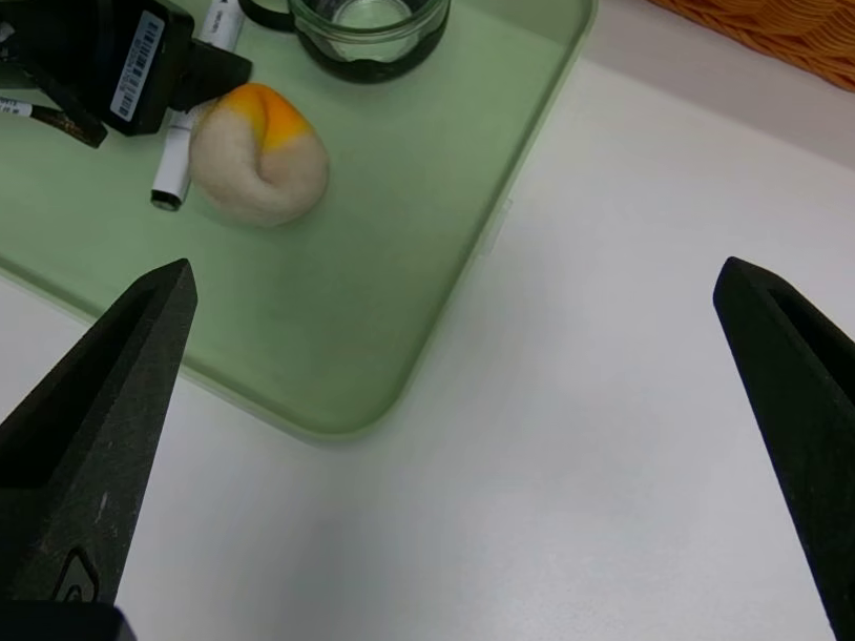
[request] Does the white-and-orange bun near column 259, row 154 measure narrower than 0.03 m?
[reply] no
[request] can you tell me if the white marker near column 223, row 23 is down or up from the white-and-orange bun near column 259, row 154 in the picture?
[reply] up
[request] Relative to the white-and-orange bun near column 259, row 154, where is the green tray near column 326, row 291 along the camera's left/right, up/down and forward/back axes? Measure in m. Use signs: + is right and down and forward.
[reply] [0.026, 0.058, 0.022]
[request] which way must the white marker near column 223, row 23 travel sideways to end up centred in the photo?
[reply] right
